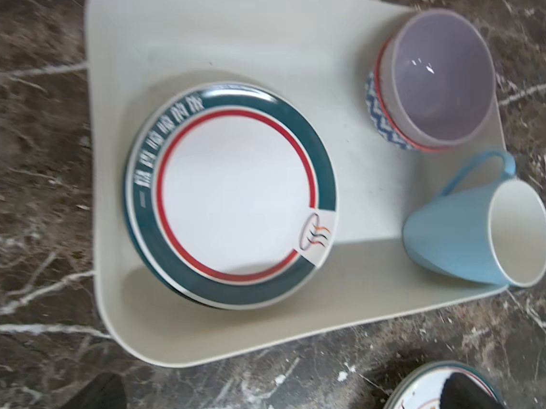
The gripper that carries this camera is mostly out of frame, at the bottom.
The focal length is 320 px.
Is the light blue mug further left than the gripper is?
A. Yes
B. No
B
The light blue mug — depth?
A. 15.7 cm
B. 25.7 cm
B
